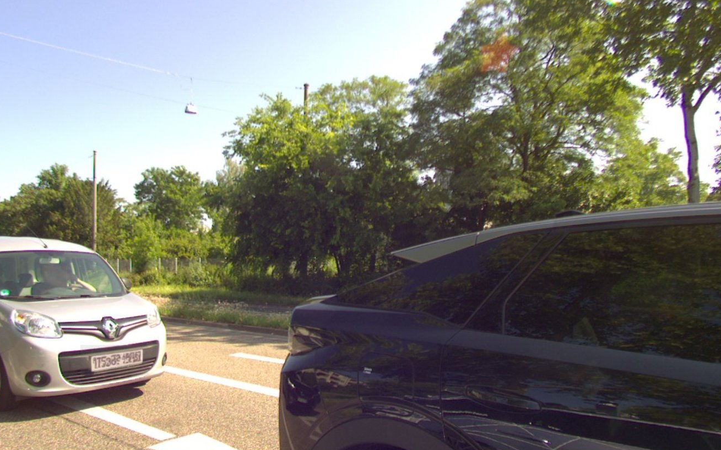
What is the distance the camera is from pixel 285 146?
2233 centimetres

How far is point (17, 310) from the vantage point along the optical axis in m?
4.90

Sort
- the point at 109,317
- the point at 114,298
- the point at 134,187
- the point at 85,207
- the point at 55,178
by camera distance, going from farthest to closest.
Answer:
the point at 134,187
the point at 55,178
the point at 85,207
the point at 114,298
the point at 109,317

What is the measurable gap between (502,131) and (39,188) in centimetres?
5249

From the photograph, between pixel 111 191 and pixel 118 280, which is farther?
pixel 111 191

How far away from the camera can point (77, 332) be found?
4.97 m

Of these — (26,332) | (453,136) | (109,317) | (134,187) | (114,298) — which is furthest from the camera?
(134,187)

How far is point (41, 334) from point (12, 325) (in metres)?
0.32

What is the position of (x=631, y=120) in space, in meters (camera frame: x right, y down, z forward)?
(10.23, -3.86, 22.84)

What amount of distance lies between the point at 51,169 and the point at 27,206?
4448mm

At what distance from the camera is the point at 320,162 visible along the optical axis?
72.4 feet

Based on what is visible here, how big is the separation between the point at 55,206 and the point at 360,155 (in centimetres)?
4066

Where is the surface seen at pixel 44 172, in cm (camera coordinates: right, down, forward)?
(-3279, -541, 5374)

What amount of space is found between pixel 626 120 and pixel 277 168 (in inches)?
530

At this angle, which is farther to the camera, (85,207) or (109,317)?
(85,207)

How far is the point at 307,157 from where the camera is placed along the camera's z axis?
849 inches

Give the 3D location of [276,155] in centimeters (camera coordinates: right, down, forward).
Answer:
(-322, -257, 2097)

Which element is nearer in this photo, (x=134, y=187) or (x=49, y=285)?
(x=49, y=285)

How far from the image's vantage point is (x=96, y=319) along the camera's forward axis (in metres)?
5.13

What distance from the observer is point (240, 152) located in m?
25.6

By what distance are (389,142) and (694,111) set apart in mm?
10341

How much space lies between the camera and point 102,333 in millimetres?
5068

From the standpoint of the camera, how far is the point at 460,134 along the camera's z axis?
18.7 metres
